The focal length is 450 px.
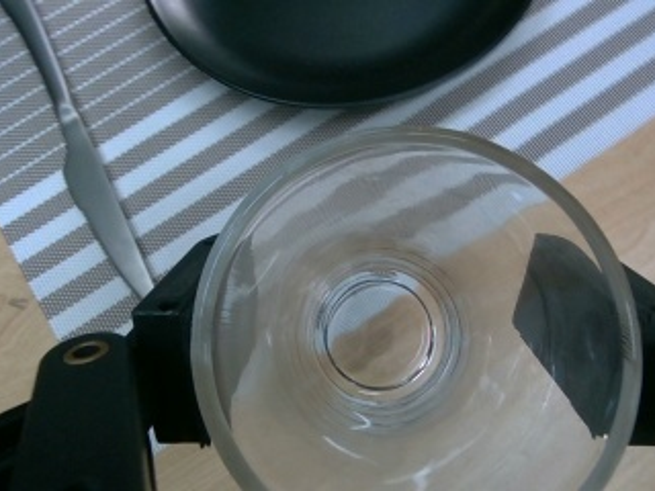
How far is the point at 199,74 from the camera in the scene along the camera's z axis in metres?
0.239

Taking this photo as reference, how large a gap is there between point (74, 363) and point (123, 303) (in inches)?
6.37

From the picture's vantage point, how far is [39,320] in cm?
22.1

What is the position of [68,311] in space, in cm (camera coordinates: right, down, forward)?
(-12.4, 3.2, 22.0)

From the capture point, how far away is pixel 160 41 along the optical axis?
0.803ft

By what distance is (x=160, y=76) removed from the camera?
24.1 cm

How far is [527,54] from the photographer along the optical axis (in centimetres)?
22.5

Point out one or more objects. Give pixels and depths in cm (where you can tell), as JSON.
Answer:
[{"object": "knife", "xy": [84, 170], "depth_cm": 23.2}, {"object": "clear glass", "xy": [416, 324]}]

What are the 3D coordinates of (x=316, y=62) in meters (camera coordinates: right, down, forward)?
(-0.005, -0.092, 0.222)

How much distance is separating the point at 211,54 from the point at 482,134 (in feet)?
0.452

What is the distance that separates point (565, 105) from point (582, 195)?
0.157 ft

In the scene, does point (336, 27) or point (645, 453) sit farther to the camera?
point (336, 27)

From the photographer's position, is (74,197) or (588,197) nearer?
(588,197)

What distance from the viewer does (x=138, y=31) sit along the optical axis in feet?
0.811

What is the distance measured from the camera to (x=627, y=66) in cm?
21.9

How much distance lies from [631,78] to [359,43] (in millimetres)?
140

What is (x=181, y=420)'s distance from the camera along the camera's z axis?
77 mm
